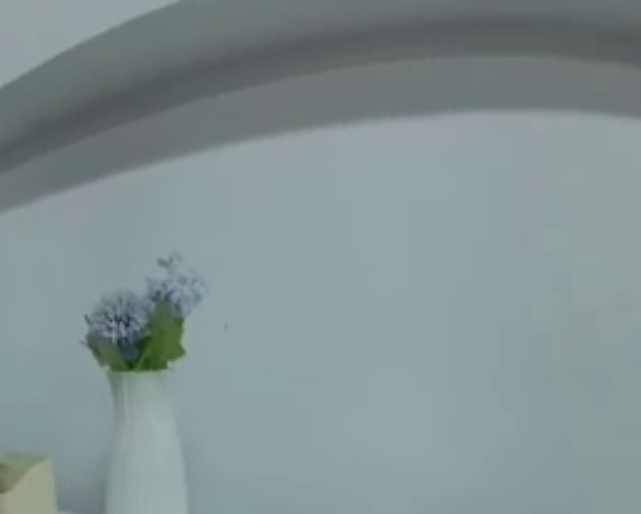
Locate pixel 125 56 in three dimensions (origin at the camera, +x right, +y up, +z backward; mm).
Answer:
(-278, 349, -563)

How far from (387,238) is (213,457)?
42.0 centimetres

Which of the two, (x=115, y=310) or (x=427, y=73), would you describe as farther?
(x=427, y=73)

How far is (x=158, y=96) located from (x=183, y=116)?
71 mm

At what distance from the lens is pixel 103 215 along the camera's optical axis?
60.9cm

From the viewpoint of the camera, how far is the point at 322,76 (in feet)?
2.122

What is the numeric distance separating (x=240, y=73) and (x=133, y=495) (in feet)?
2.171

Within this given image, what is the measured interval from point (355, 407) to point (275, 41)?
1.916 ft

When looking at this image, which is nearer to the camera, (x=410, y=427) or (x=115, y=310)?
(x=115, y=310)

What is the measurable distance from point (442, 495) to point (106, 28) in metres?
0.835

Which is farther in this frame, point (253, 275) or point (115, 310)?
point (253, 275)

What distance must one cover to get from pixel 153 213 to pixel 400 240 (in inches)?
15.22

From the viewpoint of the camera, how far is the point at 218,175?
24.30 inches

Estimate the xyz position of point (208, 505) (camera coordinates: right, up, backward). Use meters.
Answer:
(-0.148, -0.390, -0.502)

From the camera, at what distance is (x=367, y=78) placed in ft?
2.114

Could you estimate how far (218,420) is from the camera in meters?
0.534

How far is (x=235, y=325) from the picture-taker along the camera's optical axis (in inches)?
22.29

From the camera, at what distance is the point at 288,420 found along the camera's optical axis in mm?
535

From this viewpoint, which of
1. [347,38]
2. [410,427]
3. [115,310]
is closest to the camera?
[115,310]

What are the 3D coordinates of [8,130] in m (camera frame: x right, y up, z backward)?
(-0.584, 0.306, -0.603)

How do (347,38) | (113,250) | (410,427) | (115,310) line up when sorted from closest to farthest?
(115,310) → (410,427) → (113,250) → (347,38)

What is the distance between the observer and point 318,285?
577 millimetres

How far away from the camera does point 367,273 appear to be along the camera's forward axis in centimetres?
58.1
